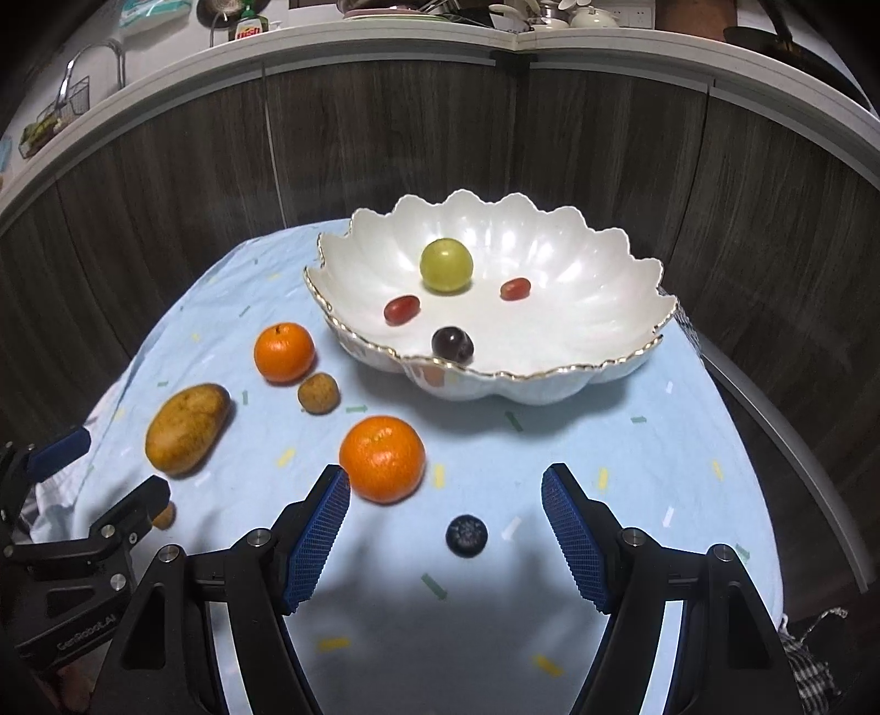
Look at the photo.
(1) Would the dark blueberry seen at column 466, row 534 need a longer hook than the green fruit seen at column 447, row 264 to pull it in to the camera?
Solution: No
(2) Turned upside down by a half turn, would the image show the white scalloped bowl seen at column 588, row 324 in its right half?
Solution: No
